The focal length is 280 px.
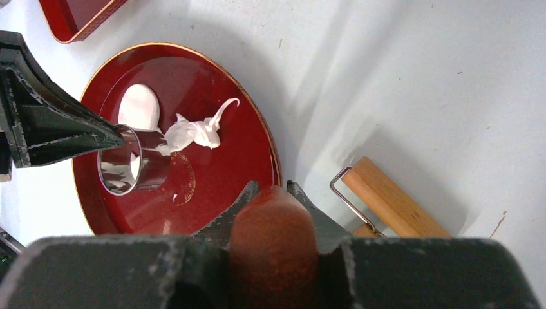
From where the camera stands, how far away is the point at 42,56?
399mm

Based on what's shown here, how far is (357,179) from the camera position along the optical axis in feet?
0.742

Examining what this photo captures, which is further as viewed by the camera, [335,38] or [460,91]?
[335,38]

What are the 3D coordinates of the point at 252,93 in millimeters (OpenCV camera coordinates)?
(-24, -63, 282)

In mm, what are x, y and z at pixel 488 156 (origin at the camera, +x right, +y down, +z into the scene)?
(166, 1, 213)

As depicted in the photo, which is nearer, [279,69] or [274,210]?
[274,210]

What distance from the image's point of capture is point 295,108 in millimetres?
267

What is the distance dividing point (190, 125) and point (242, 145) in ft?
0.206

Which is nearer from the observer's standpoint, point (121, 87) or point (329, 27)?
point (329, 27)

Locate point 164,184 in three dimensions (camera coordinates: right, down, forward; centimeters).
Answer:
(-13.7, 3.5, 34.1)

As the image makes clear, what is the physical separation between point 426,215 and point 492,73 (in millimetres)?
118

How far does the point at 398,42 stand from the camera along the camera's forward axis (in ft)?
0.738

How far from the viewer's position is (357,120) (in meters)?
0.247

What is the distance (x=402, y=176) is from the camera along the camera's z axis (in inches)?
9.42

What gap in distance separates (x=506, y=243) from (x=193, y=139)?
30.2cm

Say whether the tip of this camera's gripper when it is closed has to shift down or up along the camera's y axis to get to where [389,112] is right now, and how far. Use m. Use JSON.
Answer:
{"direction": "up", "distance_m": 0.054}

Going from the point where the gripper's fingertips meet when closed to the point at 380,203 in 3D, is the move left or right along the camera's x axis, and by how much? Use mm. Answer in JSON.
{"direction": "right", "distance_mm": 85}

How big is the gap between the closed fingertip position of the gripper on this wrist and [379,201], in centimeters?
11.3

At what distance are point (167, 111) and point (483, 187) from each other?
0.320 m

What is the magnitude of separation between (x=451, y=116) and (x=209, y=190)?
9.70 inches

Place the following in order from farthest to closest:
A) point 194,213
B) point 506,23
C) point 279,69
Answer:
point 194,213 → point 279,69 → point 506,23

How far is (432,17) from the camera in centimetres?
21.3

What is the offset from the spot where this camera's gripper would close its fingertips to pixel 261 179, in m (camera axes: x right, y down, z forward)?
(-0.013, 0.008, 0.135)

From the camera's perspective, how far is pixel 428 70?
22.0cm

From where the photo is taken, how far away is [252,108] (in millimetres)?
276

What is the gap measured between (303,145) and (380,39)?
0.113m

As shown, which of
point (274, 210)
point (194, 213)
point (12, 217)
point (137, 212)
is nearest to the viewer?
point (274, 210)
